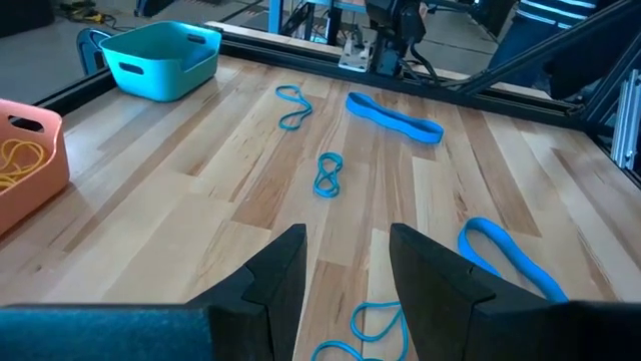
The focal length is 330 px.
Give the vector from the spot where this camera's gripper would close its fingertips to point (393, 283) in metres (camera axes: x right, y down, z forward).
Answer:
(0.046, 0.061, 0.150)

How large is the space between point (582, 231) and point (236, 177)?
37.1 centimetres

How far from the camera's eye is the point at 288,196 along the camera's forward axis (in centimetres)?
32.1

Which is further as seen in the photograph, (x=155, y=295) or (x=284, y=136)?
(x=284, y=136)

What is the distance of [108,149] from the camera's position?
0.332 m

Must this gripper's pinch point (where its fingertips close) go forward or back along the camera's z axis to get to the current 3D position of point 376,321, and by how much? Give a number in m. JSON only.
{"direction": "forward", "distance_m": 0.122}

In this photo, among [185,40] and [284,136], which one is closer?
[284,136]

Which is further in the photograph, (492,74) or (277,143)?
(492,74)

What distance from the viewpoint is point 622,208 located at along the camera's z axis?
392mm

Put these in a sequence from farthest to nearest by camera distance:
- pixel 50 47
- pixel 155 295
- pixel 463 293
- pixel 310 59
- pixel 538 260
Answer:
pixel 50 47 > pixel 310 59 > pixel 538 260 > pixel 155 295 > pixel 463 293

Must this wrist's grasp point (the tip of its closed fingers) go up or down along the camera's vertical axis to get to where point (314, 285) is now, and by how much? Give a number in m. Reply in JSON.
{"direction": "down", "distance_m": 0.058}

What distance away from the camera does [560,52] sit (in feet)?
1.741

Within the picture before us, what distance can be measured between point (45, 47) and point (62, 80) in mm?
635

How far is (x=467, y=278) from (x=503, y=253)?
27.5 centimetres

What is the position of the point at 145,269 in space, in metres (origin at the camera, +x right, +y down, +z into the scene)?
(-0.129, 0.063, 0.236)

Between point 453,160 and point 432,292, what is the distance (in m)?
0.376

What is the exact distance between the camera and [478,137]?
1.579 feet

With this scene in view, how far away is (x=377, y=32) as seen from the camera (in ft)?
1.774

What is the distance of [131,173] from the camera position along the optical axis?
12.25 inches

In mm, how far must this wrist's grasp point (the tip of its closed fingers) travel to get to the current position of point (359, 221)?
200

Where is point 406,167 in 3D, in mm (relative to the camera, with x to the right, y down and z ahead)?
(100, -19, 390)

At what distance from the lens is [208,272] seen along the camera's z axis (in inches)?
9.53

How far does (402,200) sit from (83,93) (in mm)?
396

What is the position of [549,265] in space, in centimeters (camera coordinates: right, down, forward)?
(21.2, 7.6, 30.0)

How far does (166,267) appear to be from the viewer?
0.240 metres

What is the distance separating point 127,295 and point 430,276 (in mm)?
220

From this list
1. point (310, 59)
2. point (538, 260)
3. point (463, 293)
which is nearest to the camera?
point (463, 293)
